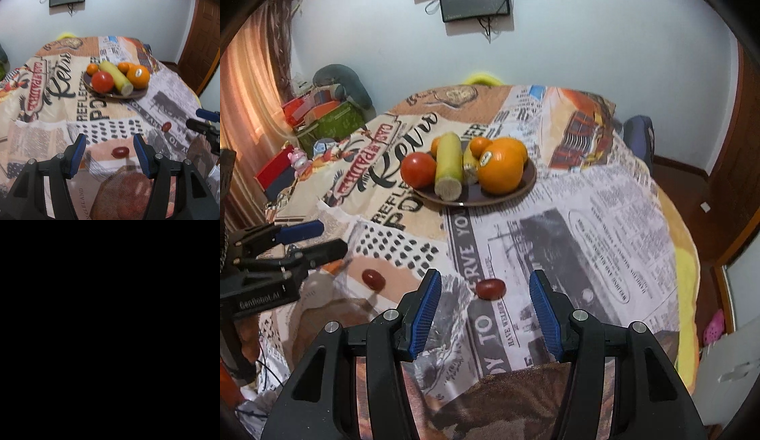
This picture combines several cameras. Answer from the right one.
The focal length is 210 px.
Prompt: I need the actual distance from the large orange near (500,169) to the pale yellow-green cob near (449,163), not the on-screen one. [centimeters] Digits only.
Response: 6.6

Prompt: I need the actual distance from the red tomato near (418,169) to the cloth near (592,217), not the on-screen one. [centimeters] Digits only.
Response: 22.7

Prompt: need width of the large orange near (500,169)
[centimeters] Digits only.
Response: 5.3

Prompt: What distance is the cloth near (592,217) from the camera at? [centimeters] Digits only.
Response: 24.1

